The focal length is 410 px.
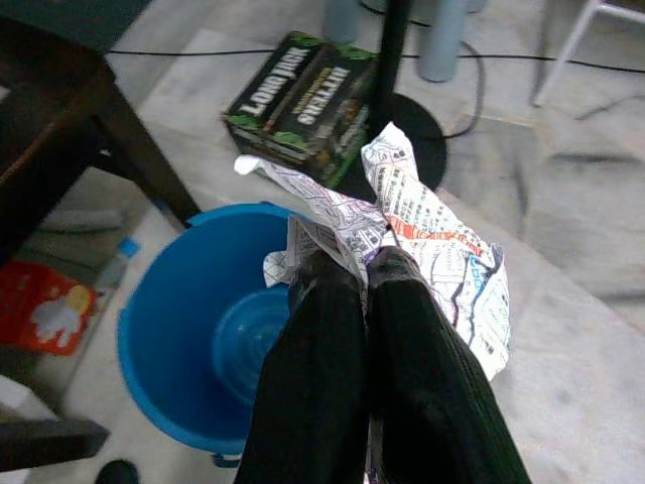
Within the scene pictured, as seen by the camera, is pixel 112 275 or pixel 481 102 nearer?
pixel 112 275

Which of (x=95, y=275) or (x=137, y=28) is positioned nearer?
(x=95, y=275)

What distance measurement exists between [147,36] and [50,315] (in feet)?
2.161

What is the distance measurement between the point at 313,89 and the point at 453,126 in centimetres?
32.0

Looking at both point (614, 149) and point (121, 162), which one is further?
point (614, 149)

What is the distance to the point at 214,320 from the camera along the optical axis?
650 mm

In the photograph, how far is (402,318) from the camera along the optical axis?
0.065 meters

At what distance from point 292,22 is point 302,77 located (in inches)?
13.16

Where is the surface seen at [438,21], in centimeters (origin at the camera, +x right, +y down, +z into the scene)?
(22.6, -41.9, 77.2)

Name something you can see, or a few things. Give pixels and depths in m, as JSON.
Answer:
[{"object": "crumpled printed paper", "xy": [424, 227], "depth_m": 0.122}]

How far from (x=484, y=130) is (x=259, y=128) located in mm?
463

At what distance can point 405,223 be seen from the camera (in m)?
0.117

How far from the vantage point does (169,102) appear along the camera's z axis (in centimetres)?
85.3

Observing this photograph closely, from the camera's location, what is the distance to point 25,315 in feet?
1.847

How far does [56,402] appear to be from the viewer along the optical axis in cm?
64.5

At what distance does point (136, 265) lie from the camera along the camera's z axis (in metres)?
0.742

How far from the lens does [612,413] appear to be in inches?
24.04

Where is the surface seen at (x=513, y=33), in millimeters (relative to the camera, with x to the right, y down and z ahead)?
(434, -465, 906)
